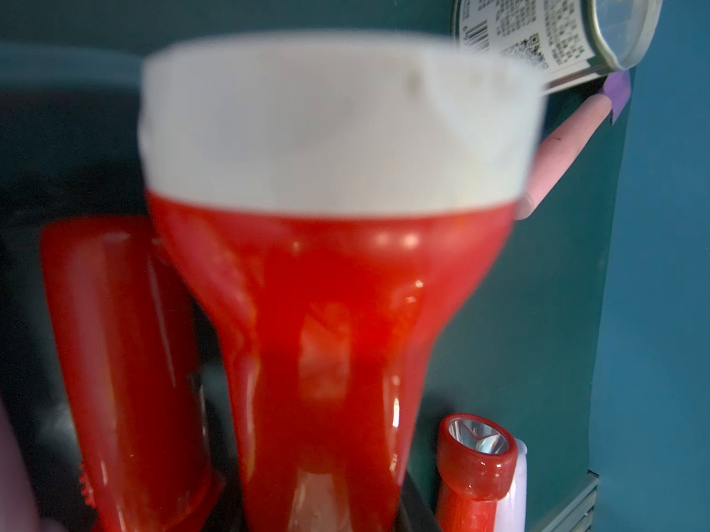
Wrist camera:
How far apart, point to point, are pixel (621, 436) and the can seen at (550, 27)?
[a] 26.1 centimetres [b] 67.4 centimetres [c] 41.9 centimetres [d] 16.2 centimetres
c
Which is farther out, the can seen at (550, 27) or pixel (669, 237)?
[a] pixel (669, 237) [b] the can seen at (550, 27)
a
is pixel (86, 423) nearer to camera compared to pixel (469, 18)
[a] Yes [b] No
a
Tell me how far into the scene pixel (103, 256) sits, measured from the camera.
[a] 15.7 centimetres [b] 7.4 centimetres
b
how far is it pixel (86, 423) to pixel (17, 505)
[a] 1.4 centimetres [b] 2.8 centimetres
b
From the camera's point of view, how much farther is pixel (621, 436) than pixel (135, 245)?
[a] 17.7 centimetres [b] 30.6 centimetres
b
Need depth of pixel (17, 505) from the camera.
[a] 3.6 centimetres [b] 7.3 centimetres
b
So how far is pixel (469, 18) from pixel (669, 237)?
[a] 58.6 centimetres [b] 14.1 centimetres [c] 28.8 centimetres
c
